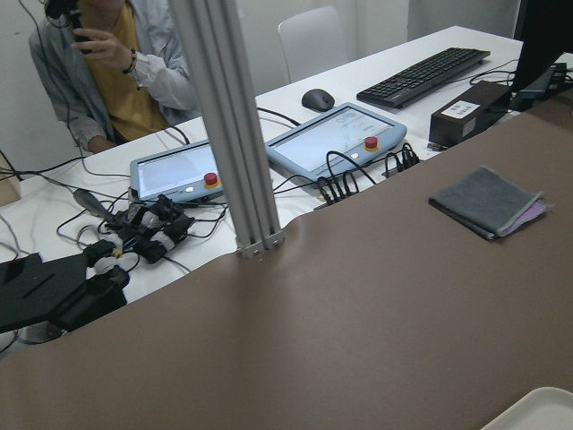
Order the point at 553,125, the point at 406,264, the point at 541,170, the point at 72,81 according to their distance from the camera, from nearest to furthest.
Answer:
the point at 406,264, the point at 541,170, the point at 553,125, the point at 72,81

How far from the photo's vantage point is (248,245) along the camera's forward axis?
23.40 inches

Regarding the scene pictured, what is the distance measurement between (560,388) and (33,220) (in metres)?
1.001

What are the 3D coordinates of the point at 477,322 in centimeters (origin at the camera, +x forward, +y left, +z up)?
(48.7, -22.3, -12.2)

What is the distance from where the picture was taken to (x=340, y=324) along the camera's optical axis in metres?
0.505

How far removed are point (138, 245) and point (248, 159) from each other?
354 mm

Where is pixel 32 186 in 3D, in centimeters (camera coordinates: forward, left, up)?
(104.2, 63.7, 7.7)

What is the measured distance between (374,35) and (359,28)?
147 mm

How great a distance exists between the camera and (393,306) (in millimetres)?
517

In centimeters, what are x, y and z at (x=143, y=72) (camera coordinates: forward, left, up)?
(125.5, 43.2, 43.8)

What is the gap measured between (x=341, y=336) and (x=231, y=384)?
13.8 centimetres

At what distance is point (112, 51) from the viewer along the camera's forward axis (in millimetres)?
1151

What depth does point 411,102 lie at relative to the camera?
1138mm

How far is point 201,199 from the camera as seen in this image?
893mm

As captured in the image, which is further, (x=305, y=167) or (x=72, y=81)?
(x=72, y=81)

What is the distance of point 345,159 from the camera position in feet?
2.976

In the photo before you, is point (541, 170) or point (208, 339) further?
point (541, 170)

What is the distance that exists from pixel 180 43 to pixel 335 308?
13.82 inches

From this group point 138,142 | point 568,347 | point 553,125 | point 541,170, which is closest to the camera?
point 568,347

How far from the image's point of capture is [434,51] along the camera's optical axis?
1395 millimetres

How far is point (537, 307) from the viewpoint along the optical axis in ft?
1.611

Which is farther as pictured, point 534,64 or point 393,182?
point 534,64

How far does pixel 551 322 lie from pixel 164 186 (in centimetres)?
75.0
